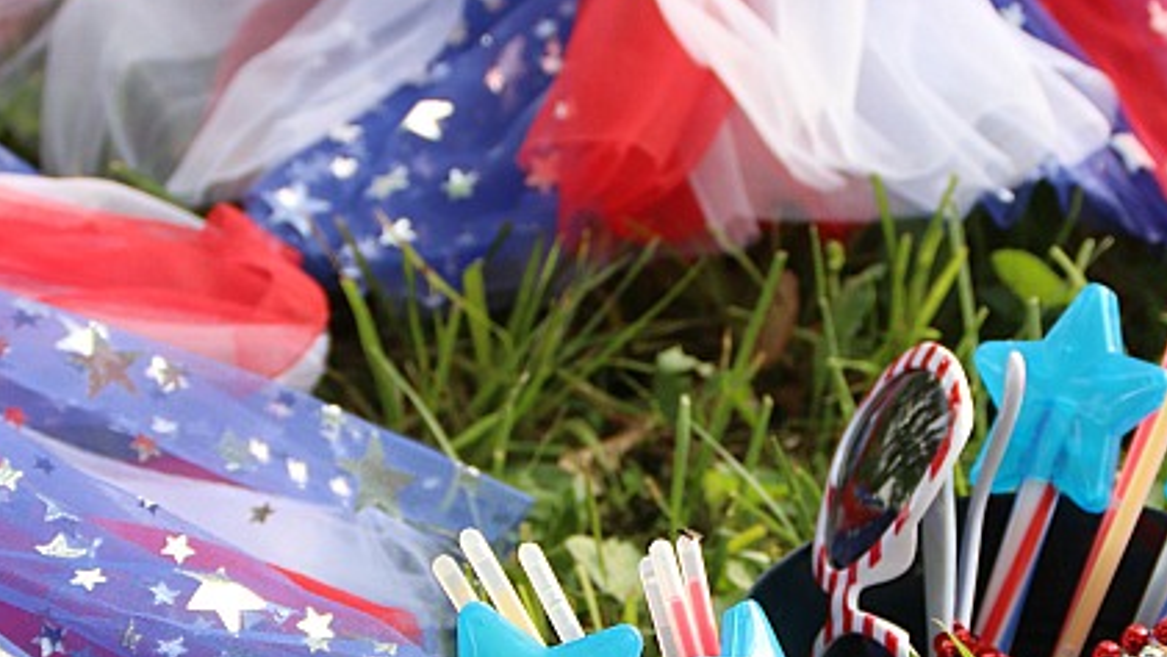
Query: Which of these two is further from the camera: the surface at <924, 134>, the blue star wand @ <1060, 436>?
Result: The surface at <924, 134> is the farther one.
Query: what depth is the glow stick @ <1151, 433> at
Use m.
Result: Estimated at 1.12 metres.
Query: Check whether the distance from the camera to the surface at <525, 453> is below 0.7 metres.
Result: no
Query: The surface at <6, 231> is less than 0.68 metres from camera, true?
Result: no
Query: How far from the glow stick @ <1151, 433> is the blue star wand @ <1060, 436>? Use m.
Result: Somewhere around 0.03 metres.
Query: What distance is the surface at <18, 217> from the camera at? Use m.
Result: That's 1.31 metres.
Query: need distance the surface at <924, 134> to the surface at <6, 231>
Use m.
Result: It comes to 0.31 metres.
